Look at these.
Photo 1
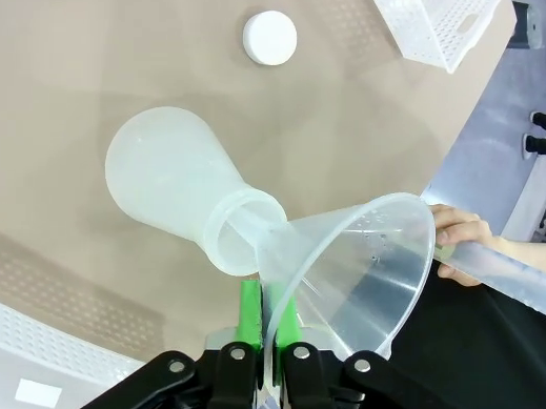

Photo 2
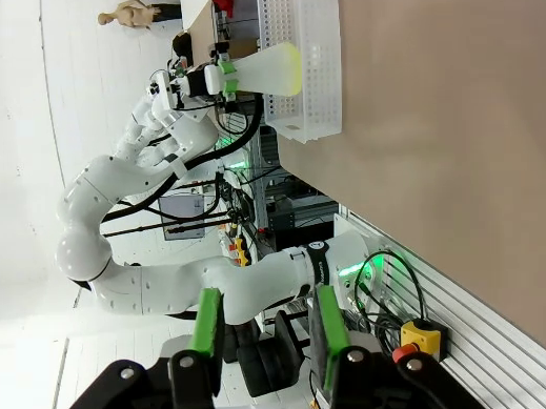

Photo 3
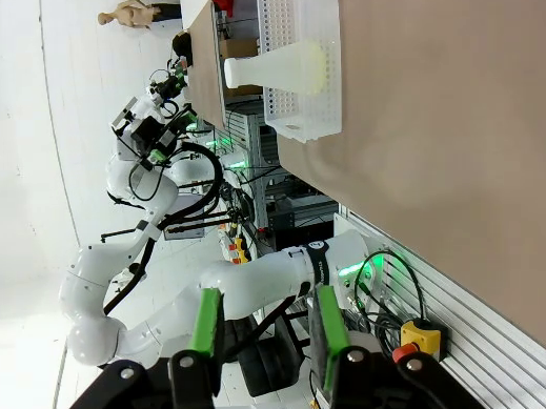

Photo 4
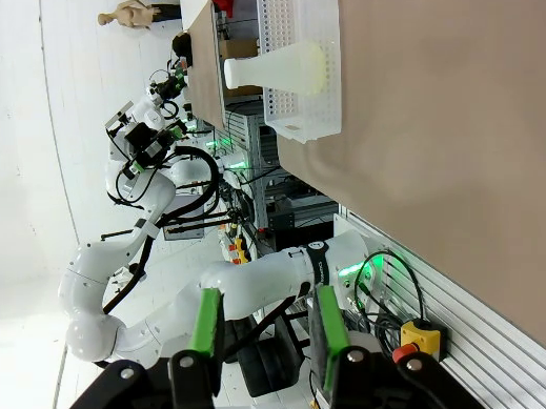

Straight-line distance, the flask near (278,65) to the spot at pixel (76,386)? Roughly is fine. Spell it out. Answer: One hundred thirty-two inches
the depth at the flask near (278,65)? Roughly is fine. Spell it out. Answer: Twenty-four inches
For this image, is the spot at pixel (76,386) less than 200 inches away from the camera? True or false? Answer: True
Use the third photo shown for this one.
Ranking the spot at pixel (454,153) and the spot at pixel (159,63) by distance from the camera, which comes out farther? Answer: The spot at pixel (159,63)
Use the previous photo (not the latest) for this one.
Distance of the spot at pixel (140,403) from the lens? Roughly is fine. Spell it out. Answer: Four inches
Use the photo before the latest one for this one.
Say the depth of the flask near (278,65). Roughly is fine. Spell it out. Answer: Twenty-five inches
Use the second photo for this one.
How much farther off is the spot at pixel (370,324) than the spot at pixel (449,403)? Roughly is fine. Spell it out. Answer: Thirty-one inches
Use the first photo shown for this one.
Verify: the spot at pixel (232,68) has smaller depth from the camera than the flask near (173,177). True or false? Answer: False
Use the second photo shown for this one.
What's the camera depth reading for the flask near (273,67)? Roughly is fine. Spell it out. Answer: Twenty-seven inches
